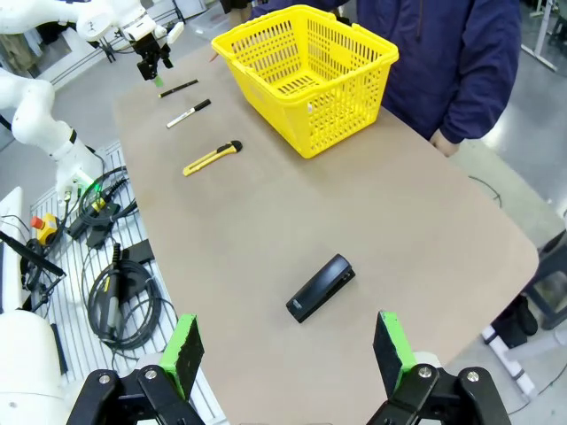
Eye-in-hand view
Judging by eye, the stapler is 46cm from the camera.
Taking its longest dimension, the stapler measures about 11cm.
